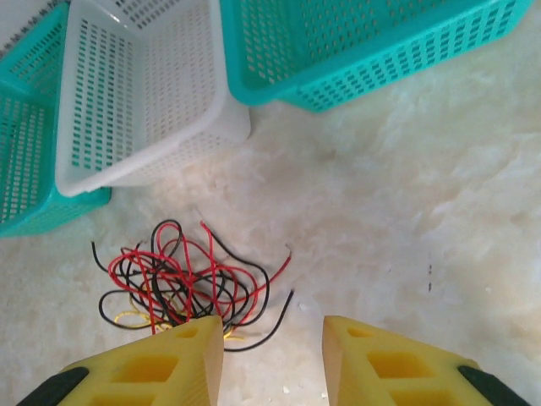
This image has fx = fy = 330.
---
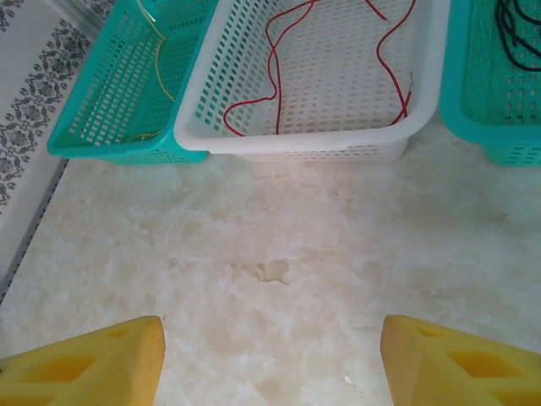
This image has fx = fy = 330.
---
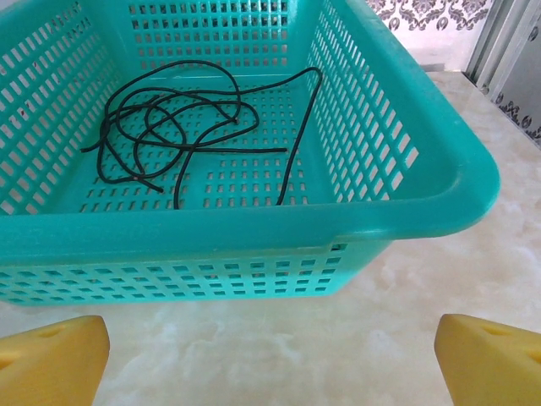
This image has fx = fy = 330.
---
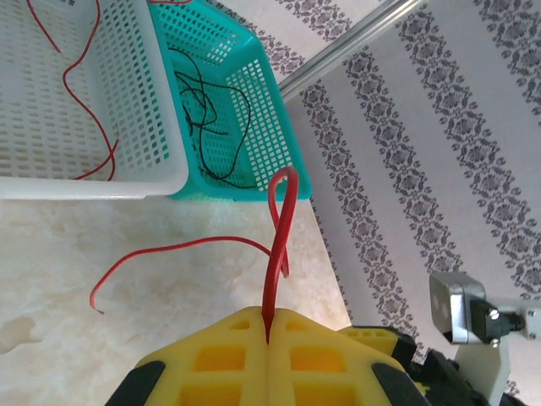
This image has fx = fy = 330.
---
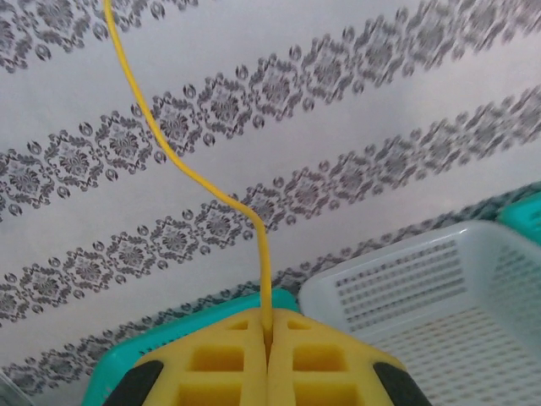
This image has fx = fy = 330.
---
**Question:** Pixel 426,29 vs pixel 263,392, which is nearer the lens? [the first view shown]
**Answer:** The nearer to the camera, of pixel 426,29 and pixel 263,392, is pixel 426,29.

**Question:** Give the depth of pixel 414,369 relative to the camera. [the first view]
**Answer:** The camera sees pixel 414,369 at a depth of 0.070 m.

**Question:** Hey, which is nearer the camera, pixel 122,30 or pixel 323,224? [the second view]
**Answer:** Depth-wise, of pixel 122,30 and pixel 323,224, the nearer is pixel 323,224.

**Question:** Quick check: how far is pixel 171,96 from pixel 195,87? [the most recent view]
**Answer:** Pixel 171,96 and pixel 195,87 are 0.028 m apart.

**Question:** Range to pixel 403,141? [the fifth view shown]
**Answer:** Relative to the camera, pixel 403,141 sits at a depth of 0.408 m.

